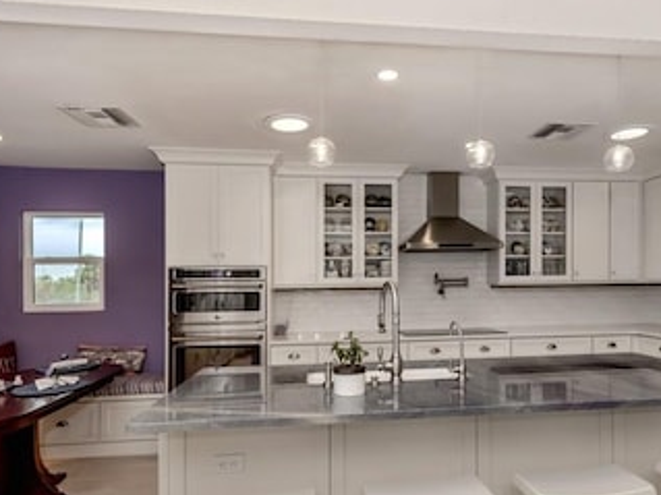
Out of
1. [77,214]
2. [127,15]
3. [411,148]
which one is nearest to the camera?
[127,15]

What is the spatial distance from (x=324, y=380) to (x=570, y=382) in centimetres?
107

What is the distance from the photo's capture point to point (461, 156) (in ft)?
15.1

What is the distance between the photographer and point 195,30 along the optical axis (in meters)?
2.05

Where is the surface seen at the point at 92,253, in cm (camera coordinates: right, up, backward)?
(-200, -9, -525)

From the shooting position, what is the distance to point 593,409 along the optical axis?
1.90 metres

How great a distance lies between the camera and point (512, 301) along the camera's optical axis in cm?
533

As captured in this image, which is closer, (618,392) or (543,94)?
(618,392)

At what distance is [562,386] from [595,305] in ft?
11.4

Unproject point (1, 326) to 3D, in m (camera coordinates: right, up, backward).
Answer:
(-2.71, -0.69, -5.16)

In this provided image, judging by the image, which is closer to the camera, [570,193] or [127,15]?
[127,15]

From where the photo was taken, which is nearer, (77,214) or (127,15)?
(127,15)

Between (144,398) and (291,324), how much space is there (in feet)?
4.42

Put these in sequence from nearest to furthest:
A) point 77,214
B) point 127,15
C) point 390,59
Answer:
point 127,15, point 390,59, point 77,214

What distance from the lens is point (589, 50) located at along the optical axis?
211cm

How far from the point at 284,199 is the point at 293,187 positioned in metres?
0.13

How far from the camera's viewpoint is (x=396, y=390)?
7.45ft

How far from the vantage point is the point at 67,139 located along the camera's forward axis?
4.31 metres

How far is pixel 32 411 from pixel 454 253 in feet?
11.7

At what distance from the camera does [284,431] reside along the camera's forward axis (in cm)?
219

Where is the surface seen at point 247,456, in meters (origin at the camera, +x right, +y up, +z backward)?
(-0.30, -0.80, -2.18)

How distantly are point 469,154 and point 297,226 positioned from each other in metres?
2.49

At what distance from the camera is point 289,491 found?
6.72ft
